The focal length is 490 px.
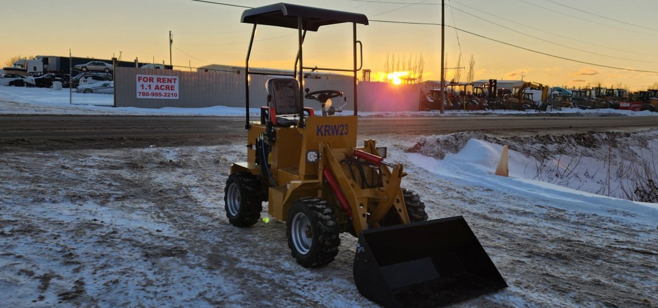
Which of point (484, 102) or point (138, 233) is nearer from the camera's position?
point (138, 233)

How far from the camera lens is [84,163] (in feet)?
30.4

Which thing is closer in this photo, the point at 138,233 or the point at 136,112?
the point at 138,233

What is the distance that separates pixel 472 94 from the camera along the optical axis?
45122 mm

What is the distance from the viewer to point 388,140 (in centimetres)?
1474

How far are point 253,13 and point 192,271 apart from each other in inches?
119

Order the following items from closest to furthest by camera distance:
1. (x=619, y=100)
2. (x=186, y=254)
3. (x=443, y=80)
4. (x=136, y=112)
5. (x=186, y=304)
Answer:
(x=186, y=304) < (x=186, y=254) < (x=136, y=112) < (x=443, y=80) < (x=619, y=100)

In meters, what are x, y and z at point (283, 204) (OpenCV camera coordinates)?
(-0.48, 0.53, 5.22)

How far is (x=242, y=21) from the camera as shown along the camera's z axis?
20.0ft

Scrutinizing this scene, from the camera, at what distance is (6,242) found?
4958 millimetres

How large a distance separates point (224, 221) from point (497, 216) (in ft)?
12.7

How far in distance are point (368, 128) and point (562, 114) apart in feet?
88.5

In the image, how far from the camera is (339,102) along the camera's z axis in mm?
32590

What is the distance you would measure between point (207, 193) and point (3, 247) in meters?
3.33

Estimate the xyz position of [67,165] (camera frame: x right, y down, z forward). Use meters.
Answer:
(-4.77, 0.21, 9.00)

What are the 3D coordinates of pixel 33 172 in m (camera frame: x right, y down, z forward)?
(-4.90, 0.31, 8.21)

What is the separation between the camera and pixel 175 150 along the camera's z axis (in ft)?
37.3

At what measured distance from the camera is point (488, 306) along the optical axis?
4024 millimetres

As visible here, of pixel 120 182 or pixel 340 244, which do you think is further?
pixel 120 182

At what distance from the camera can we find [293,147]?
5620mm

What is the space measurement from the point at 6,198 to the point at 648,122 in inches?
1322

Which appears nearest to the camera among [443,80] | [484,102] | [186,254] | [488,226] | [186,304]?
[186,304]

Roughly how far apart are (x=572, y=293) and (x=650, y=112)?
179 ft
